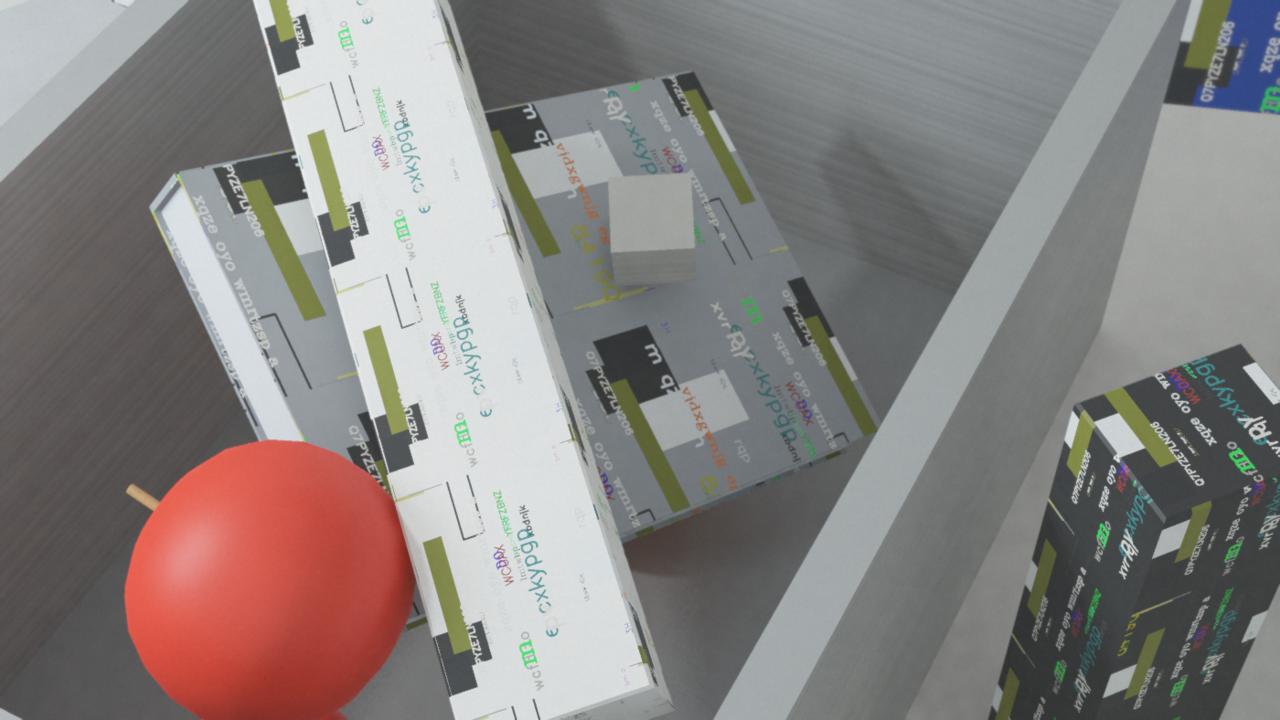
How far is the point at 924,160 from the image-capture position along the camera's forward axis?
685mm

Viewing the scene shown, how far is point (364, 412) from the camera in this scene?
51.4 centimetres

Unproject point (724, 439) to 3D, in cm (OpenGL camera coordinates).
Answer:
(2.4, -2.3, -57.8)

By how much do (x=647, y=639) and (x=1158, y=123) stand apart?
409 millimetres

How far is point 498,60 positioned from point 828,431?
229 millimetres

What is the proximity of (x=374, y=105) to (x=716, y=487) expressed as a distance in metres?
0.152

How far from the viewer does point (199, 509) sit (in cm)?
44.1

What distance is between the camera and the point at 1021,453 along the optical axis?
638 mm

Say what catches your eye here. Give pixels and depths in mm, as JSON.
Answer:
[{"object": "cube", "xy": [652, 229], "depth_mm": 561}]

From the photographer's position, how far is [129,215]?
22.90 inches

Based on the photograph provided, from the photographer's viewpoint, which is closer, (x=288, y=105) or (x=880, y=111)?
(x=288, y=105)

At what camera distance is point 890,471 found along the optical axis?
0.463m

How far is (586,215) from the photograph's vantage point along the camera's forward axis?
0.587 metres

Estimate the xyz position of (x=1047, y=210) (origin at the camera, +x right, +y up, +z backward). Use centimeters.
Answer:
(10.5, 3.8, -51.8)

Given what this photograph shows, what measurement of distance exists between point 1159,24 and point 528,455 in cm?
23.3

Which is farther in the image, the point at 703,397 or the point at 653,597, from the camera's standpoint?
the point at 653,597

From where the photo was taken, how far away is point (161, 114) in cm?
57.8

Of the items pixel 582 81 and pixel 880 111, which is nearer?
pixel 880 111
